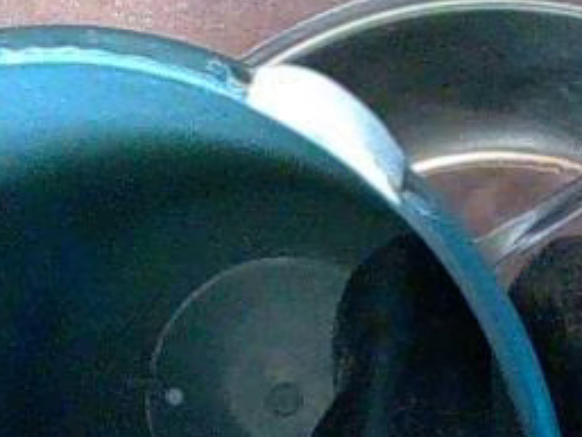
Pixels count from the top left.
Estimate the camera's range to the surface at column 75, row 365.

Approx. 11.8 centimetres

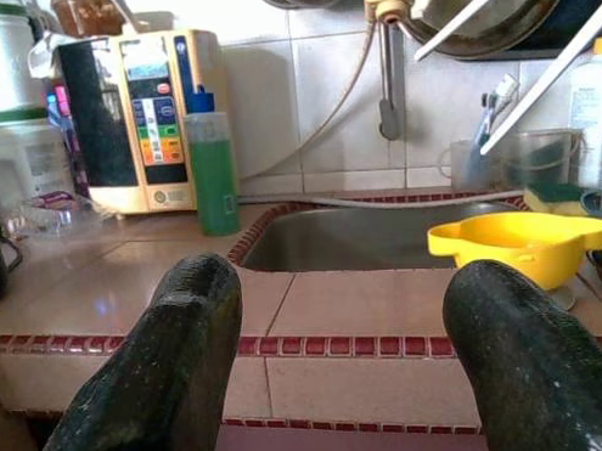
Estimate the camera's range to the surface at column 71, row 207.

Approx. 78.8 centimetres

